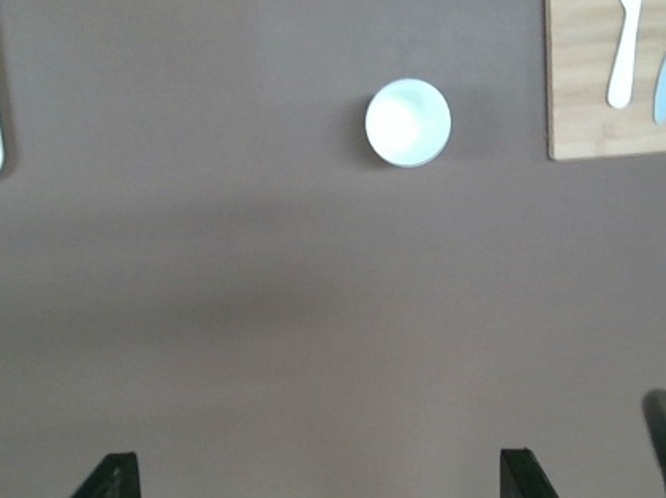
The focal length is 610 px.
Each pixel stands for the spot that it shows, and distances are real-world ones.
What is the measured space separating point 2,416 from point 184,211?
32.1 centimetres

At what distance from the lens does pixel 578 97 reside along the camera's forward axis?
607 mm

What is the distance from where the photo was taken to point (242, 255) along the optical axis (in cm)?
66.1

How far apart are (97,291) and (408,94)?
15.43 inches

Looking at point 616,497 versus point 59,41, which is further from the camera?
point 616,497

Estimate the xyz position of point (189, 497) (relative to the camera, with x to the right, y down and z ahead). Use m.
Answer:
(-0.168, 0.291, 0.728)

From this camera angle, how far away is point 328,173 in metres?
0.64

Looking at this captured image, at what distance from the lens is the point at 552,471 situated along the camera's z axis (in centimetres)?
71.6

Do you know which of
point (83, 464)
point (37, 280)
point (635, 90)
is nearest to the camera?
point (635, 90)

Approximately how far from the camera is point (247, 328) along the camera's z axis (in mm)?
680

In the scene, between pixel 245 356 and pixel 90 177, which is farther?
pixel 245 356

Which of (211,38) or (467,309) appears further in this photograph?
(467,309)

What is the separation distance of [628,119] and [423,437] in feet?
1.36

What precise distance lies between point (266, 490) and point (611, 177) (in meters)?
0.53

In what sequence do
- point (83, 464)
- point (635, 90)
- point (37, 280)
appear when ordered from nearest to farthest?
point (635, 90)
point (37, 280)
point (83, 464)

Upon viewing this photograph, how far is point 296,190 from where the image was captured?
2.116ft

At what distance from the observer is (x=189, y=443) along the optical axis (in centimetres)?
71.2

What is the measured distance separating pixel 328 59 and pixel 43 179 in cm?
32.1

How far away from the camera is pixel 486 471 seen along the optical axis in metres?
0.72

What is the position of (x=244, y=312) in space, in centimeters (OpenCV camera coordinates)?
(-9.6, 6.9, 67.6)

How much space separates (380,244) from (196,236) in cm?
19.5

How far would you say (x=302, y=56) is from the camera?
615 millimetres

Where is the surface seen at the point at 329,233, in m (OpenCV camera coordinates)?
(-0.003, -0.017, 0.655)
